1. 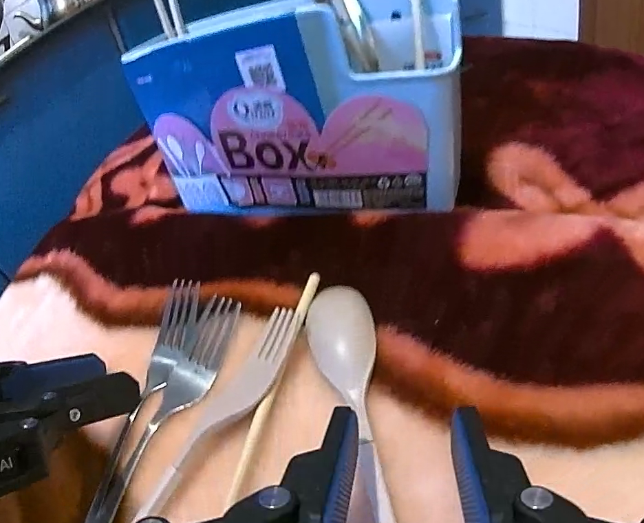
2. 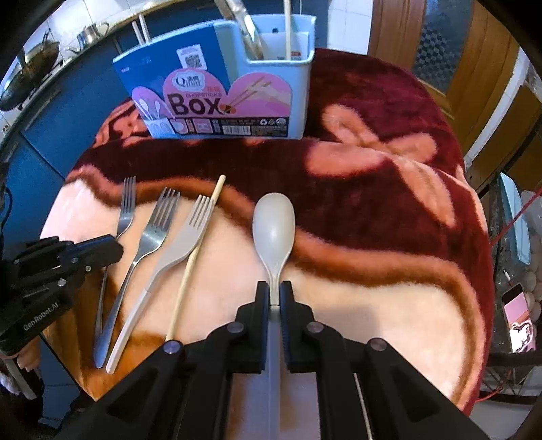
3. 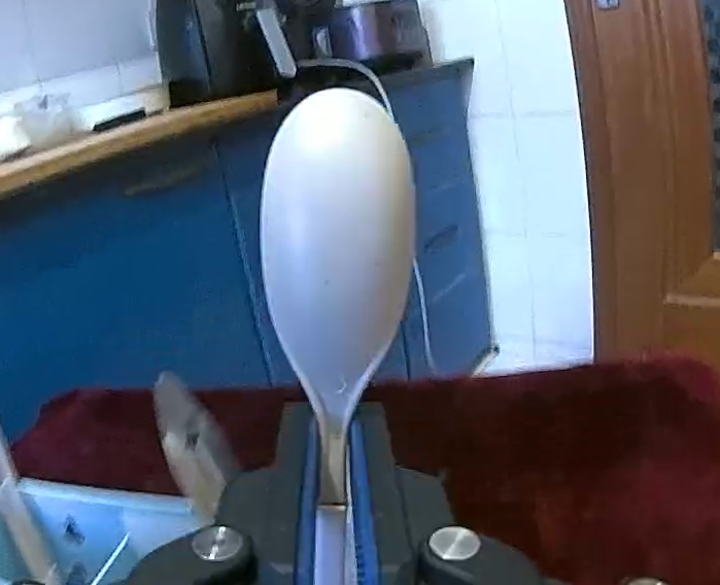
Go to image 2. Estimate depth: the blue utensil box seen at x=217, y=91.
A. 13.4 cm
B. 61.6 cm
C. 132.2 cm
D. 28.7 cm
A
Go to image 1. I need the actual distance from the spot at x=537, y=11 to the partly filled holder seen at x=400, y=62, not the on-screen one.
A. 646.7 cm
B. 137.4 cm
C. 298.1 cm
B
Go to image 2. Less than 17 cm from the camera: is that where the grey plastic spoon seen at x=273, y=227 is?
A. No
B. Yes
B
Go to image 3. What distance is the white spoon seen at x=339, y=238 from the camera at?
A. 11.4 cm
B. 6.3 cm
A
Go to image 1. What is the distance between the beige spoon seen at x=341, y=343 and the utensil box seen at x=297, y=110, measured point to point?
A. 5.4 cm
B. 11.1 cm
B
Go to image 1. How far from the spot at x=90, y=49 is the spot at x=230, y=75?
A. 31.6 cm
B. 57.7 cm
B
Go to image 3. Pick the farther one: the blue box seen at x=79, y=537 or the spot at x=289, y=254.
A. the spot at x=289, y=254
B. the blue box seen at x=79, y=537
B
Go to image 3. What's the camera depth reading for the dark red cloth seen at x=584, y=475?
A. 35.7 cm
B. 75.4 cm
A
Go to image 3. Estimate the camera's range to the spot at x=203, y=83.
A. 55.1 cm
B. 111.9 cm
B
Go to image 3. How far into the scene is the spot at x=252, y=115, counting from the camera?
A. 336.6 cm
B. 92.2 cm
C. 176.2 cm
B
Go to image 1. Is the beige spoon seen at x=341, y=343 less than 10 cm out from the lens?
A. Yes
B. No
B
